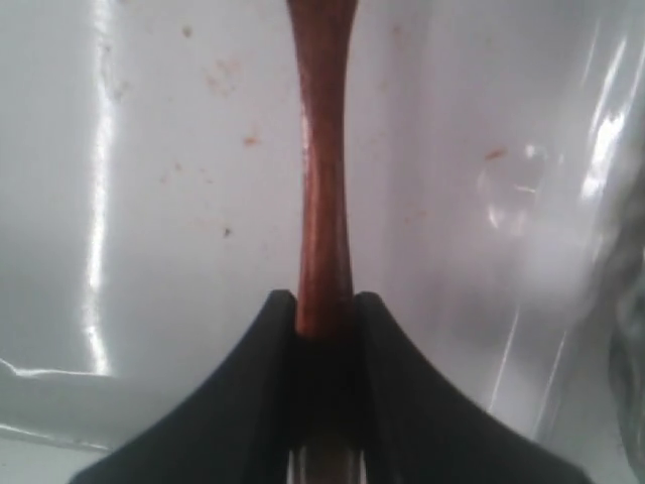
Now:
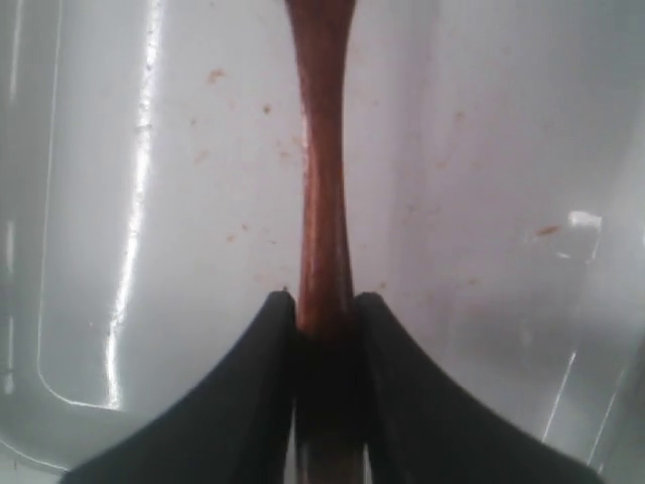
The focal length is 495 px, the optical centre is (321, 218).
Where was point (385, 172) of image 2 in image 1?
hidden
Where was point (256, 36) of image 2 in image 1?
out of view
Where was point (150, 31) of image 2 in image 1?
out of view
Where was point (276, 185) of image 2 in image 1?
[212, 121]
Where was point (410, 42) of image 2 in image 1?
out of view
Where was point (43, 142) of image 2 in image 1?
out of view
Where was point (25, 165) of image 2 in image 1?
out of view
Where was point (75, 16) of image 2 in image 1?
out of view
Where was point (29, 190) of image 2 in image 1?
out of view
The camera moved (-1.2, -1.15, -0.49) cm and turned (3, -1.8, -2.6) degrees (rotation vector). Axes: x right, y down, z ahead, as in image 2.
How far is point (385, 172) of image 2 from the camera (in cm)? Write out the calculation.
Same point in image 1: hidden, so can't triangulate
Depth by eye ≈ 14.7 cm
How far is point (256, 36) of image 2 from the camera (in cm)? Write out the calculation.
Same point in image 1: out of view, so can't triangulate
Depth by eye ≈ 14.4 cm
